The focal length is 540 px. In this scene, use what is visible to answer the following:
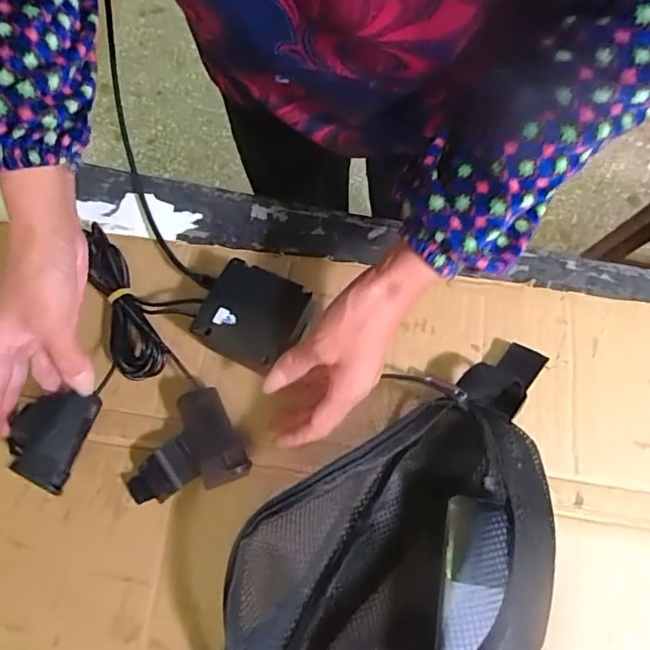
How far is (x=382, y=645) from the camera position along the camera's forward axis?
402 millimetres

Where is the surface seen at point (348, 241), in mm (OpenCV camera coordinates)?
(22, -81, 527)

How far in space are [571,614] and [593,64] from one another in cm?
37.9

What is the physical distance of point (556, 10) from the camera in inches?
11.82

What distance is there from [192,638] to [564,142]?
0.429 meters

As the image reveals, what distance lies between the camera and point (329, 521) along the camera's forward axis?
432 mm

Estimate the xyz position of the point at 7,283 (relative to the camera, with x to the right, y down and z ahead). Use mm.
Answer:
(-201, -26, 337)

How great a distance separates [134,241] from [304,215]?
16.2 cm

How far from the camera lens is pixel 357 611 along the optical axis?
16.26 inches

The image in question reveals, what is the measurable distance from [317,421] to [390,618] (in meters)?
0.163

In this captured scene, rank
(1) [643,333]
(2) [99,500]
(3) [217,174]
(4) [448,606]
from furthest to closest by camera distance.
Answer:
(3) [217,174], (1) [643,333], (2) [99,500], (4) [448,606]

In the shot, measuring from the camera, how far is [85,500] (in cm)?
43.9

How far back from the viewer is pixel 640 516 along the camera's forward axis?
0.445m

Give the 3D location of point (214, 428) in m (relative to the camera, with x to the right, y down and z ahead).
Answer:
(-0.085, 0.078, 0.414)

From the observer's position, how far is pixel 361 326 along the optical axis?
0.357 m

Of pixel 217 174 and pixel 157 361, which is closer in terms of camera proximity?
pixel 157 361

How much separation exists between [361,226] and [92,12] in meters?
0.283

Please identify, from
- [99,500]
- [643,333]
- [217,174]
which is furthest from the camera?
[217,174]

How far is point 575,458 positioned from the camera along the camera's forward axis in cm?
45.6

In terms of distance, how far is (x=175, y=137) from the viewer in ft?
4.746

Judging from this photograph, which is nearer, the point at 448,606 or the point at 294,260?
the point at 448,606

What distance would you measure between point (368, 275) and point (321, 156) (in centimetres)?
50.0

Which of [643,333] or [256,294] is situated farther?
[643,333]
